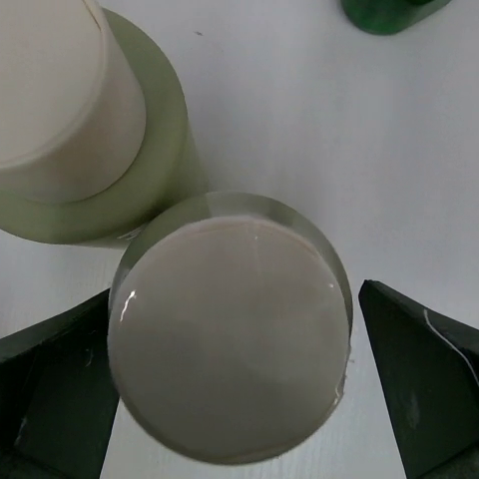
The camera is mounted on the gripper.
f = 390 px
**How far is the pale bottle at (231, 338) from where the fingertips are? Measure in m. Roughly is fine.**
0.08 m

